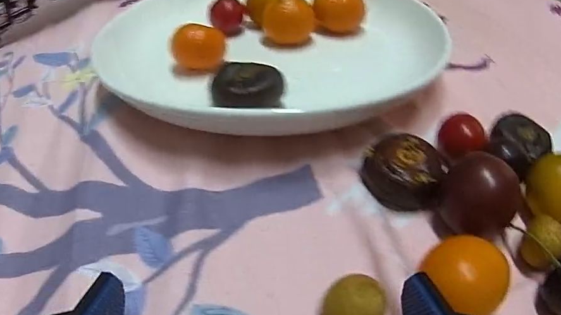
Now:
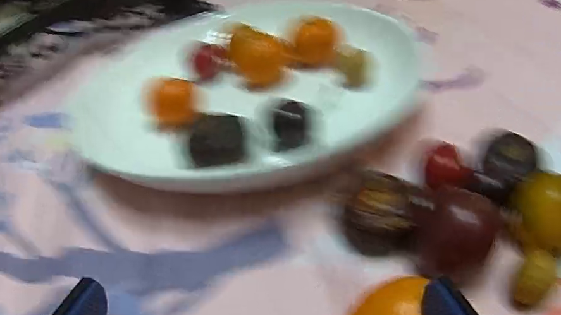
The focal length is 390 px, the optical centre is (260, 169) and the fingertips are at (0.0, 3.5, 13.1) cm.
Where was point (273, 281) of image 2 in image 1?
[301, 226]
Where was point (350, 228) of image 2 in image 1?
[378, 181]
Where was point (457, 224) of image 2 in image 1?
[487, 187]
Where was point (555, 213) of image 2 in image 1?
out of view
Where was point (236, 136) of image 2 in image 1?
[264, 83]
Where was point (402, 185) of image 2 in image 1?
[428, 147]
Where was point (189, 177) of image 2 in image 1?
[218, 115]
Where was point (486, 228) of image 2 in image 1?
[510, 194]
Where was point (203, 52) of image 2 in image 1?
[230, 6]
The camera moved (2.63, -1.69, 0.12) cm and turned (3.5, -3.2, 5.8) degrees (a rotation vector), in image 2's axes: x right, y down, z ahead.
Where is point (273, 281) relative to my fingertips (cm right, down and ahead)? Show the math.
Match in image 1: (301, 226)
Lens distortion: small
Corrected for the turn = (301, 226) rotated by (-3.5, 3.2, -5.8) degrees = (331, 245)
Parallax in x = 331 - 273 = 58 px
Pixels from centre = 331 - 260 = 71 px
Depth = (focal length * move right - pixels from centre * move ahead) / parallax = (390 * 2.63 - 71 * 0.12) / 58 = (1025.7 - 8.52) / 58 = 1017.18 / 58 = 17.5 cm
Right of the camera = (x - centre x) * depth / focal length = (273 - 260) * 17.5 / 390 = 0.6 cm
Down from the camera = (y - centre y) * depth / focal length = (281 - 169) * 17.5 / 390 = 5.0 cm
Offset = (right, down, depth) - fingertips = (0.6, 5.0, 17.5) - (0.0, 3.5, 13.1) = (0.6, 1.5, 4.4) cm
Between the fingers? no
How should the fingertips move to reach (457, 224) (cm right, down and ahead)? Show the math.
Match in image 1: (487, 187)
Lens distortion: too large to triangulate
Estimated depth ~ 13.7 cm
Right of the camera ~ 7.7 cm
Down from the camera ~ 2.1 cm
Offset = (right, down, depth) - fingertips = (7.7, 2.1, 13.7) - (0.0, 3.5, 13.1) = (7.7, -1.4, 0.6) cm
Between the fingers? no
